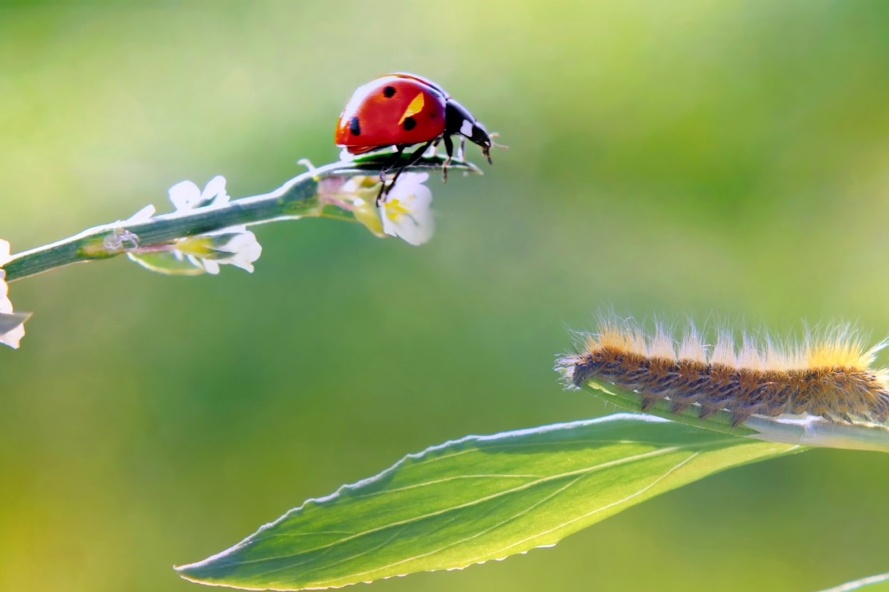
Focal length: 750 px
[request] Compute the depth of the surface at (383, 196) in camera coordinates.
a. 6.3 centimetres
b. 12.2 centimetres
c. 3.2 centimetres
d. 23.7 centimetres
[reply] c.
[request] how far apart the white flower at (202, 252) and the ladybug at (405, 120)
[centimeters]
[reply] 1.3 centimetres.
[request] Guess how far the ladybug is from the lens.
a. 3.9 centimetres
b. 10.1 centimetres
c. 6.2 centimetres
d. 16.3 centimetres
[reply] a.
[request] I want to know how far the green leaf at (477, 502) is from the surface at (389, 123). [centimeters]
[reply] 1.9 centimetres.
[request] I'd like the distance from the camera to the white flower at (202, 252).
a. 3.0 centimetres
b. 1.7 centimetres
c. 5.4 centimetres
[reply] a.
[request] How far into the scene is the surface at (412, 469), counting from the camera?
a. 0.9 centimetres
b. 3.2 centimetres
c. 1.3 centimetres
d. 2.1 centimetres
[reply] b.
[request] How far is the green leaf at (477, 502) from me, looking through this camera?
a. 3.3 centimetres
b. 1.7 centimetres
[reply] a.
